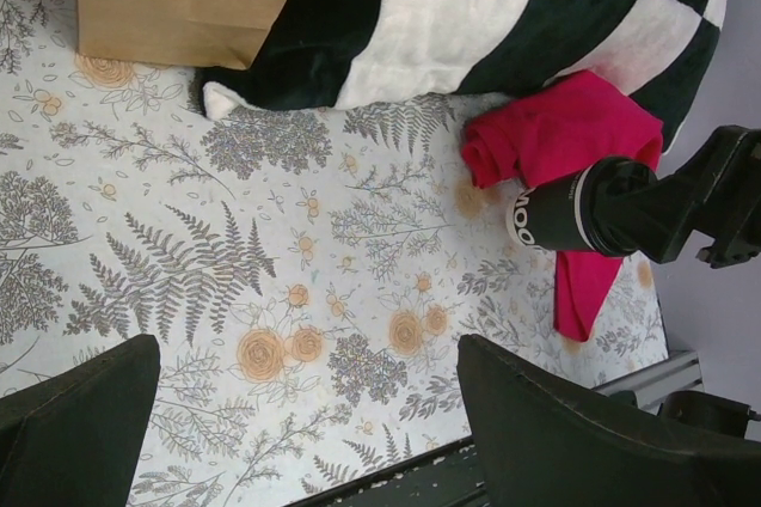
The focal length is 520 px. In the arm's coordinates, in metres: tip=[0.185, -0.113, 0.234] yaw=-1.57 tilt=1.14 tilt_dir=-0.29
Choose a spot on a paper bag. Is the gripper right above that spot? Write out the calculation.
Paper bag: pixel (158, 23)
Spot straight below the gripper: (128, 355)
Error right in the picture ~ -0.009 m (measured in the arm's xy plane; from this camera angle, the point appears right of the landing spot)
Error up in the picture ~ 0.206 m
Picture right, in the arm's axes = (cos(yaw), sin(yaw)) = (cos(-1.57), sin(-1.57)) = (0.001, -1.000)
Picture up, in the arm's axes = (-sin(yaw), cos(yaw)) = (1.000, 0.001)
Move = error right * picture right + error up * picture up = -0.009 * (0.001, -1.000) + 0.206 * (1.000, 0.001) = (0.206, 0.009) m
Goal = tip + move = (0.185, -0.113) + (0.206, 0.009) = (0.391, -0.104) m
Distance to move = sqrt(0.206**2 + 0.009**2) = 0.206 m
Lined up (within 0.02 m)? 0.206 >= 0.02, so no
